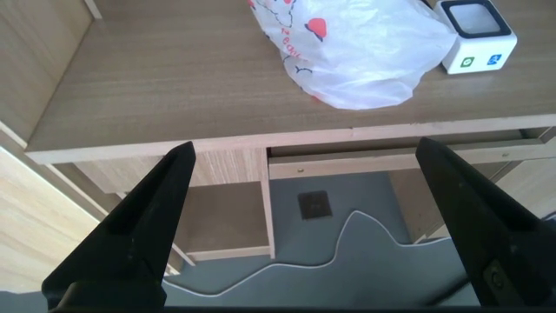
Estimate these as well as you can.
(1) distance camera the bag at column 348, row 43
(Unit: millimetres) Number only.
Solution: 336
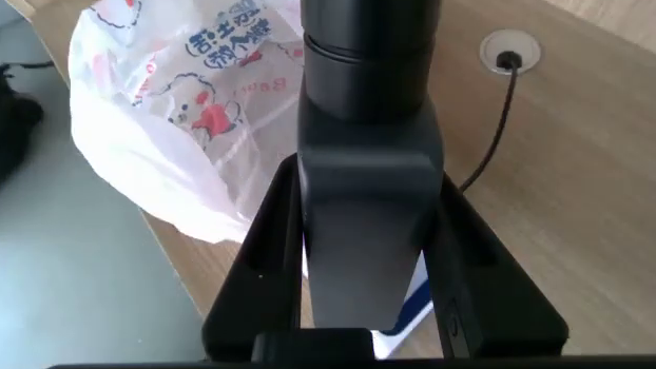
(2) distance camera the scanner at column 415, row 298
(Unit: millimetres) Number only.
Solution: 221
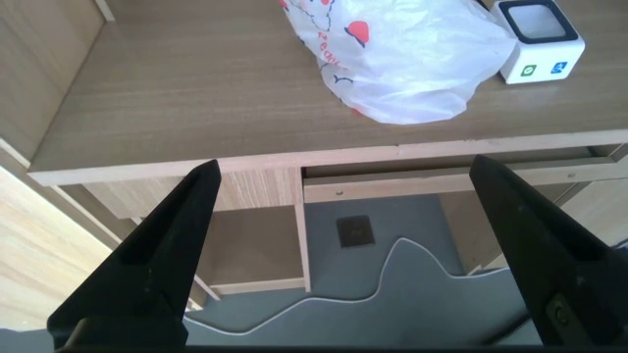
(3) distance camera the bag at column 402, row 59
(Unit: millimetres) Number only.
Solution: 339
